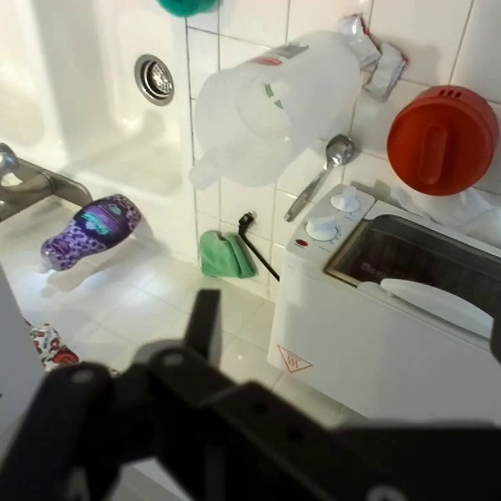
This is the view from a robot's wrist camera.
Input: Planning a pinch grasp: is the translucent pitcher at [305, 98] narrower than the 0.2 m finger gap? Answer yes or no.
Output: Yes.
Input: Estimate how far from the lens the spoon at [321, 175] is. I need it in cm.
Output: Roughly 77.6 cm.
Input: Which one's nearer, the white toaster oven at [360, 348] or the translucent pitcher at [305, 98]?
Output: The translucent pitcher is closer.
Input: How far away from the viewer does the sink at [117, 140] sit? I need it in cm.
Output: Looks like 121.0 cm.
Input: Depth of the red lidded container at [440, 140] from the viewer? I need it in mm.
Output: I'd estimate 579 mm.
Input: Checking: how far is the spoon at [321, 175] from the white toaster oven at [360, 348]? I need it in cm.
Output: Around 27.6 cm.
